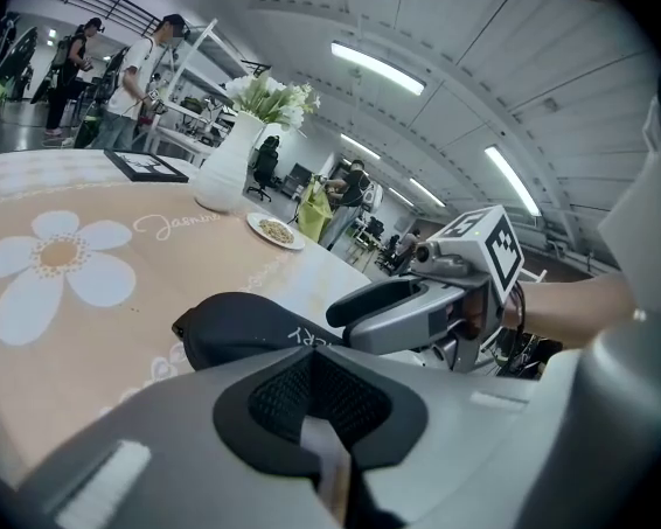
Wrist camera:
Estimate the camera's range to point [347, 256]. 374.1 cm.
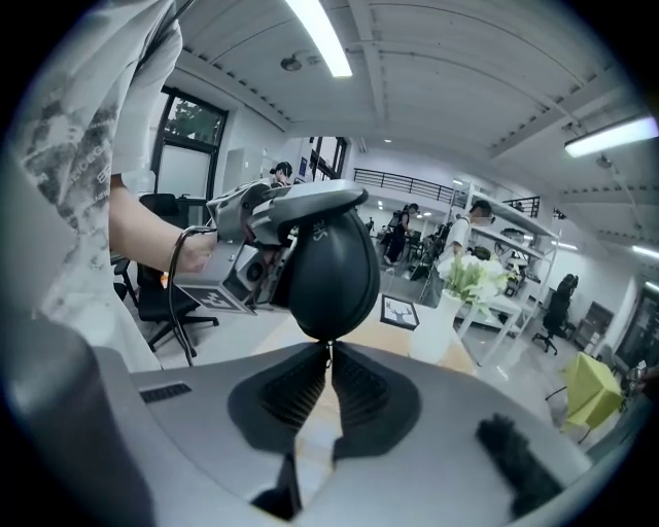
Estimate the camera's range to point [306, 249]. 11.0 cm.
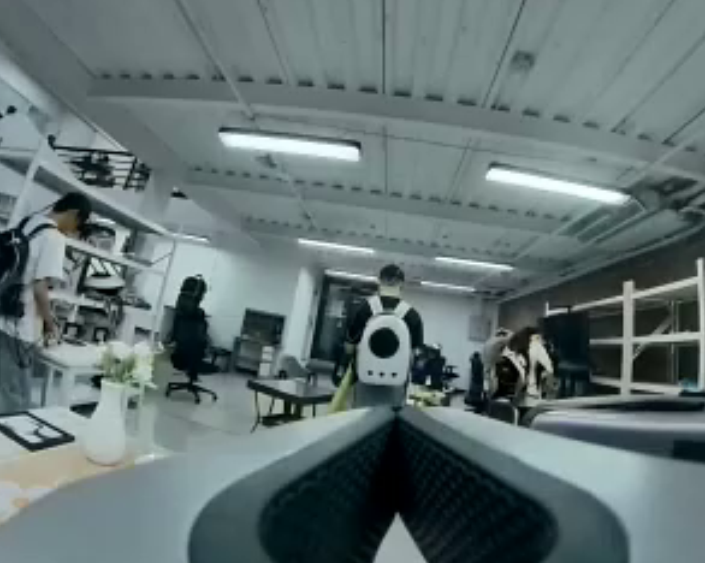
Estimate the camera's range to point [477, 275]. 491.5 cm.
